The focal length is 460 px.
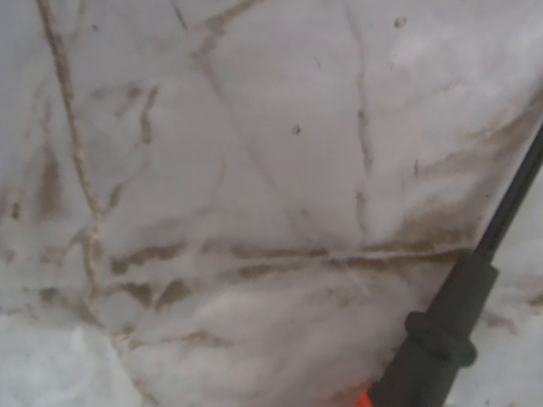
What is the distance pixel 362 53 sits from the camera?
94 mm

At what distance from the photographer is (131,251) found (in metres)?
0.10

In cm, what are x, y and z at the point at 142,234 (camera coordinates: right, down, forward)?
(-2.7, 0.6, 10.2)

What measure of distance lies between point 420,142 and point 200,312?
5.8cm

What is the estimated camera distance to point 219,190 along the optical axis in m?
0.10

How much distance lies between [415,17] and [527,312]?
6.3cm

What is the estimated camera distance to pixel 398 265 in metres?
0.10

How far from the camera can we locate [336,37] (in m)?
0.09

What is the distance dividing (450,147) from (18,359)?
0.335 feet

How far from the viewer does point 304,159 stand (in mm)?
96

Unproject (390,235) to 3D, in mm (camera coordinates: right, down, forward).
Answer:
(26, 6, 95)

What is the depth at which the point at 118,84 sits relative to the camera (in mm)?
100

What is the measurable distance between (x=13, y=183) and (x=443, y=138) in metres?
0.09

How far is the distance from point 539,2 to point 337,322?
7.5 cm

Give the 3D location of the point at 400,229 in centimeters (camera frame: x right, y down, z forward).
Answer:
(2.8, 0.5, 9.5)

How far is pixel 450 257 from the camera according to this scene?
0.09m

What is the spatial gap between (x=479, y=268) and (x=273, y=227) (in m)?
0.04

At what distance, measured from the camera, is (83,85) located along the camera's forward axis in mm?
101
